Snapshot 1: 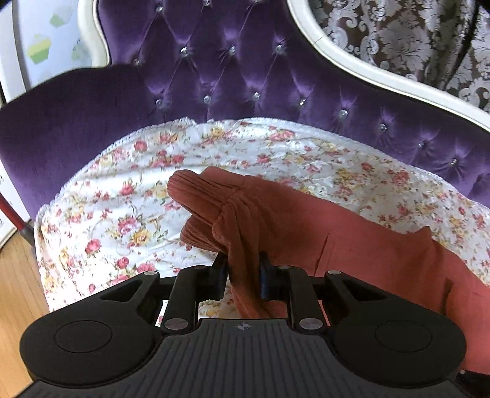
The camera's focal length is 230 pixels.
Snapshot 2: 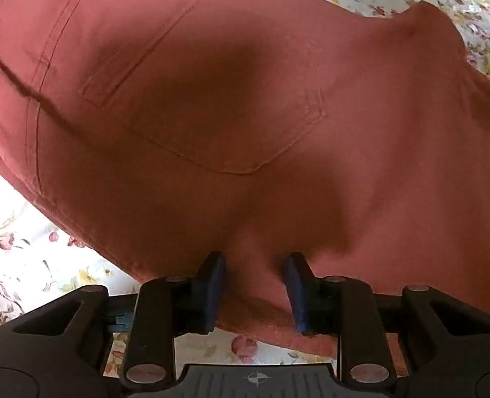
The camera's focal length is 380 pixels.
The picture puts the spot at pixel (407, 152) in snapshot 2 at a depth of 7in.
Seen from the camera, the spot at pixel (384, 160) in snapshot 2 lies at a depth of 7in.
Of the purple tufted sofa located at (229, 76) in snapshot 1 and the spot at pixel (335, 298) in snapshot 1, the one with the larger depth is the purple tufted sofa located at (229, 76) in snapshot 1.
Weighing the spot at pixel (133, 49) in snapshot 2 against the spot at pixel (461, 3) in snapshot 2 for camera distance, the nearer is the spot at pixel (133, 49) in snapshot 2.
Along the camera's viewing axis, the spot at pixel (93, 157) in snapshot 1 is 14in out.
